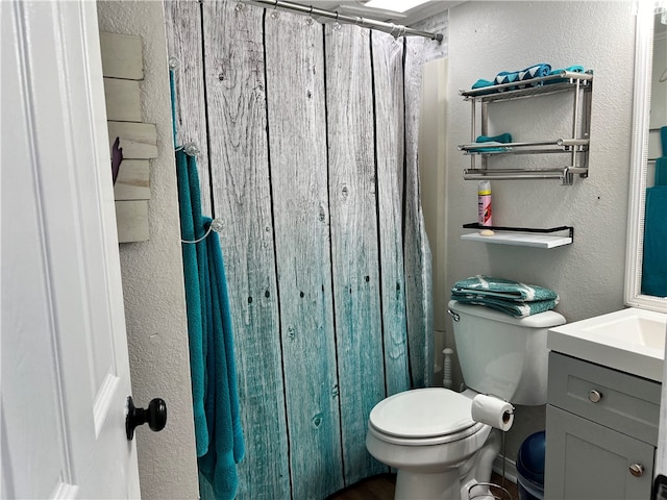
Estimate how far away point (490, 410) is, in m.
1.719
